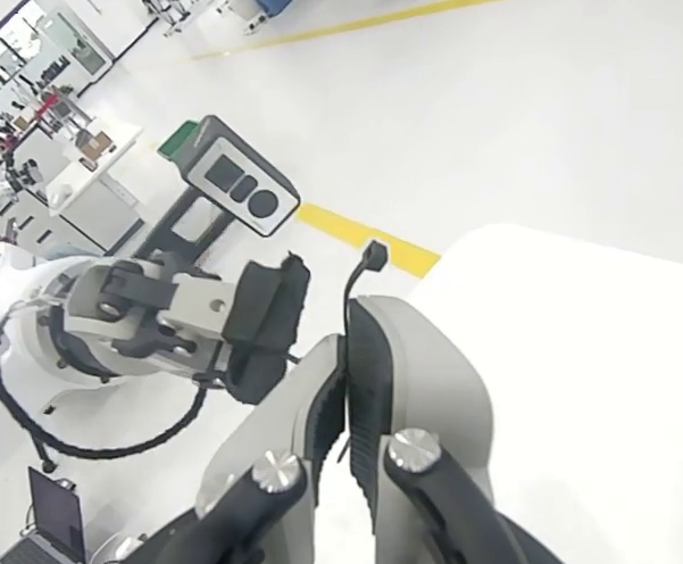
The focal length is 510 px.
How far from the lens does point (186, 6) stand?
18.832ft

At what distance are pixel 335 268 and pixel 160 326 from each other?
1.725 m

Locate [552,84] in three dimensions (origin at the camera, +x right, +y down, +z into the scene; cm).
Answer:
(78.4, -71.5, 195.0)

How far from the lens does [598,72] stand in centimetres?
184.7

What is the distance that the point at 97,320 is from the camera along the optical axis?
224 millimetres

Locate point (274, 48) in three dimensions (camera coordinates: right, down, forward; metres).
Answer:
(-0.573, -1.958, 4.539)

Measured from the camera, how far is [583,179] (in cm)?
155.6

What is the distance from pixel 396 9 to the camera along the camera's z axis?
3.452 meters

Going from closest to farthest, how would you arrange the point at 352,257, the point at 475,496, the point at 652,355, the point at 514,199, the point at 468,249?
the point at 475,496 → the point at 652,355 → the point at 468,249 → the point at 514,199 → the point at 352,257

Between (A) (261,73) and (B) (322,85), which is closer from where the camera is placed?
(B) (322,85)

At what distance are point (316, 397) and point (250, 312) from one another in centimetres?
9.9

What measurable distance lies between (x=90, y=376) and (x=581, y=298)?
0.388 m

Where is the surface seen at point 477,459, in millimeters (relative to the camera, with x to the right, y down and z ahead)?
(26, 34, 93)

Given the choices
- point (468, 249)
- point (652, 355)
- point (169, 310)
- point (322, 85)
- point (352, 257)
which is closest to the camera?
point (169, 310)

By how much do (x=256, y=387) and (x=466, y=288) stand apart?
36.5 cm

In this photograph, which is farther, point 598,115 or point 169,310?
point 598,115

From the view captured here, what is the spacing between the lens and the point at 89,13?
5.676 m

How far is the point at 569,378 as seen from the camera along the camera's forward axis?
1.298 feet

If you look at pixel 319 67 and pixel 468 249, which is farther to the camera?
pixel 319 67

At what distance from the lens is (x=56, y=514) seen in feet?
5.507

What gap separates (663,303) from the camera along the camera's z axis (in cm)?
39.6

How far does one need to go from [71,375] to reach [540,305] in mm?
380

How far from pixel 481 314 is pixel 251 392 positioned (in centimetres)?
33.7
